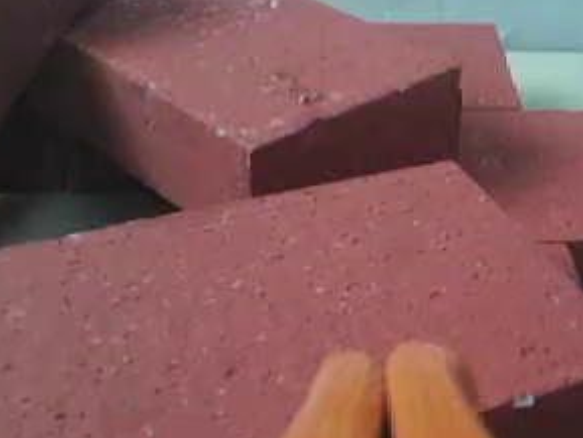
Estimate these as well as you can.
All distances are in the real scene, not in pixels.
Kindly provide the distance between pixel <347, 87> and pixel <579, 57>. Around 333 millimeters
Estimate the camera's range to pixel <458, 116>. Around 440 millimeters
Estimate the real-world distance between pixel <458, 116> and pixel <464, 122>. Around 48 millimeters
Farther one, pixel <347, 87> or pixel <579, 57>? Pixel <579, 57>
which is nearer, pixel <91, 138> or pixel <559, 430> Pixel <559, 430>
Depth of pixel <464, 122> from the viewer? Around 487 millimeters
Tell me how far into the scene pixel <307, 261> sits, measured from the camera. Around 309 millimeters
Please determine how far apart pixel <307, 261> and pixel <559, 430> are. Around 91 millimeters
